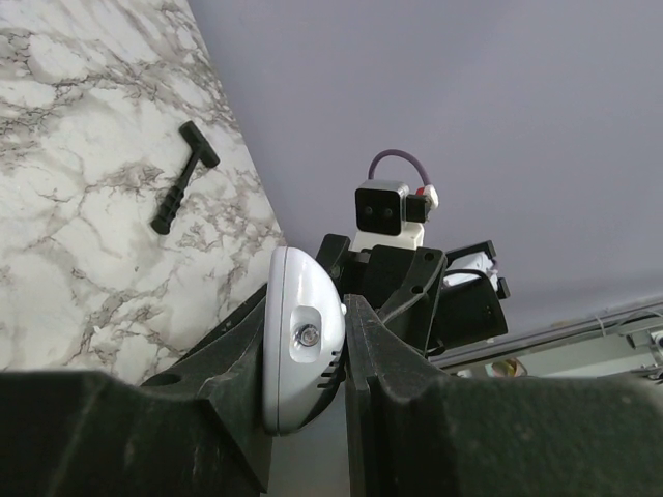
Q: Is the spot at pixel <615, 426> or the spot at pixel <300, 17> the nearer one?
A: spot at pixel <615, 426>
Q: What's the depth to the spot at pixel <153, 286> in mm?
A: 436
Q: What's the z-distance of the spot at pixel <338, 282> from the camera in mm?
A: 327
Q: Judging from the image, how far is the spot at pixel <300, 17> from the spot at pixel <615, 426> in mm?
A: 850
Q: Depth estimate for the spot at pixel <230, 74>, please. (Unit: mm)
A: 794
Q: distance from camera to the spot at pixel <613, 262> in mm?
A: 740
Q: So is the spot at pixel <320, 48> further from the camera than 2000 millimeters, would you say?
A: nope
